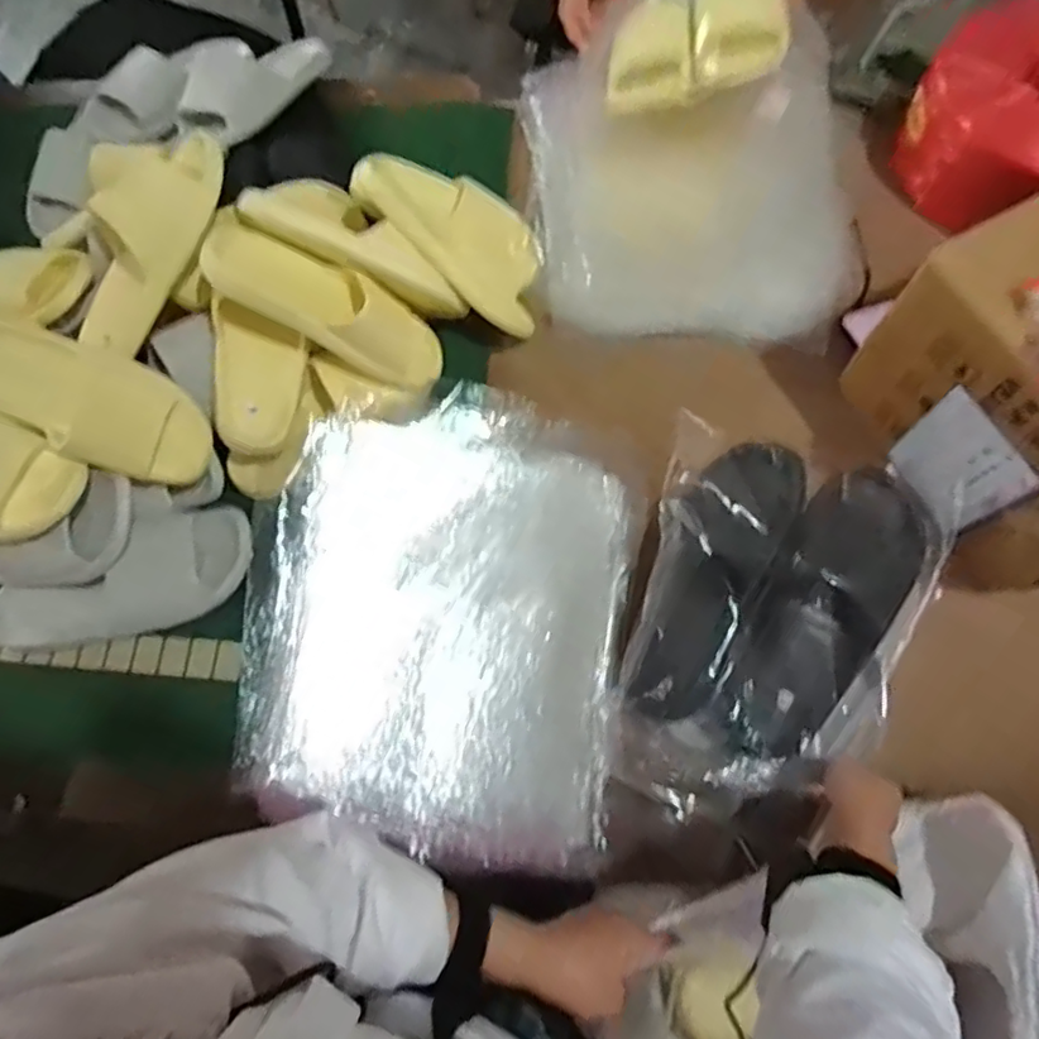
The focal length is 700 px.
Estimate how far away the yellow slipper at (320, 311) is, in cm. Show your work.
Edge pixels: (205, 237), (442, 368)
Actual span parallel to the image plane ≈ 28.8 cm
Span in pixels = sqrt((442 - 205)^2 + (368 - 237)^2) = 271 px
Distance = focal length * actual span / span in pixels = 700 * 28.8 / 271 = 74.4 cm
